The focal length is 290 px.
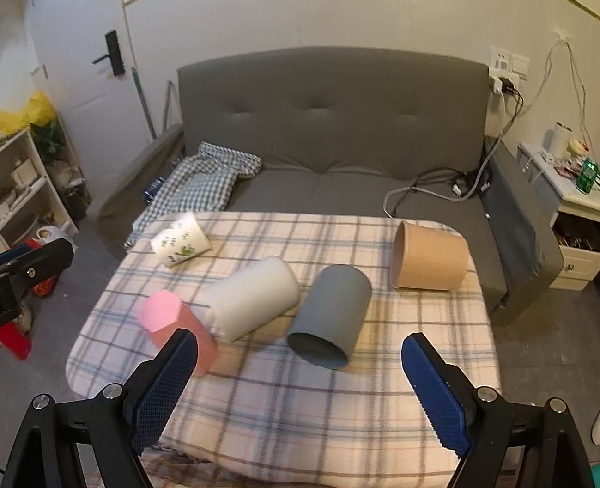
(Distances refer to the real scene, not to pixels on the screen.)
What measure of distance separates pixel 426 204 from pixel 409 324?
1.988 ft

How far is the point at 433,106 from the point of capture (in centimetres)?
78.9

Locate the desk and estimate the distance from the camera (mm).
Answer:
[282, 411], 262 mm

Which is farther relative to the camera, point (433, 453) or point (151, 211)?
point (151, 211)

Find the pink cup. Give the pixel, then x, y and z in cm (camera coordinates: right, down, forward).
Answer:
[172, 319], at (-12.2, 7.1, 24.7)

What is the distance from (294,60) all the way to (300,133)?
271mm

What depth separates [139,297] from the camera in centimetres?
39.0

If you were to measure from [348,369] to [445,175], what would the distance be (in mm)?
859

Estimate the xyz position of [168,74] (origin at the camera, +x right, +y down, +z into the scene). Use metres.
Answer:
(-0.588, -0.766, 1.014)

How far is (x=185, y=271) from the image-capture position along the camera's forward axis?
16.71 inches

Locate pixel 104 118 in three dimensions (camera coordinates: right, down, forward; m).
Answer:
(-1.133, -0.741, 1.247)

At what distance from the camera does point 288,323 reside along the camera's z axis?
1.130 ft

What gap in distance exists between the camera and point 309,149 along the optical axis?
0.989 m

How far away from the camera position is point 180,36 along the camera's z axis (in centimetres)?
88.5

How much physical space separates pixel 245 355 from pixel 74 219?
2023mm

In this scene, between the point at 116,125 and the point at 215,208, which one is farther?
the point at 116,125

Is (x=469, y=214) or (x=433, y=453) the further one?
(x=469, y=214)

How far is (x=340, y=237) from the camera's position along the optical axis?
0.453 metres

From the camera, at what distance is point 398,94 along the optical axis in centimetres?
80.3

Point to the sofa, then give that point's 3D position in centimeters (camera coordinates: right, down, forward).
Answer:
(338, 129), at (13.2, -39.6, 92.4)
